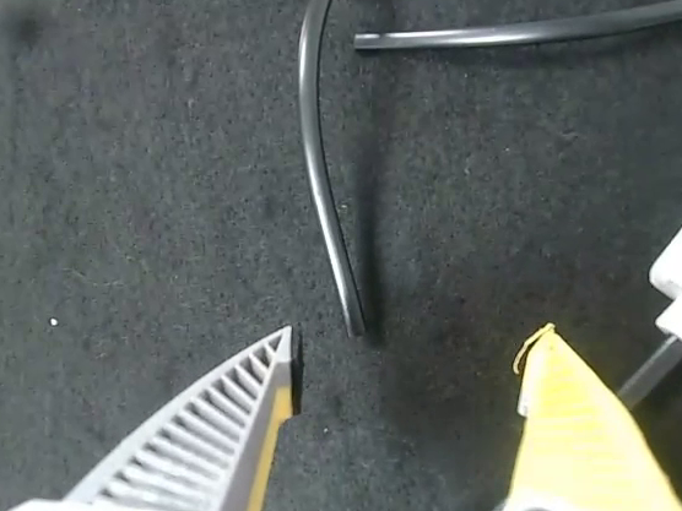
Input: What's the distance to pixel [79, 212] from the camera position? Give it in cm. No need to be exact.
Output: Its depth is about 18 centimeters.
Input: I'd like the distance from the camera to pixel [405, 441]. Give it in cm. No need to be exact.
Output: Its depth is about 14 centimeters.
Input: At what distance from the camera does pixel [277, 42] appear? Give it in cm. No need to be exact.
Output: 17 centimeters.
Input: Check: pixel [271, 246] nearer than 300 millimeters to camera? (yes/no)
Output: yes
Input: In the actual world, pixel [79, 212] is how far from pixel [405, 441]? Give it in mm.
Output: Just about 129 millimeters.
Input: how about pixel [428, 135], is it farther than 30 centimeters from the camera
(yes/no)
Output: no
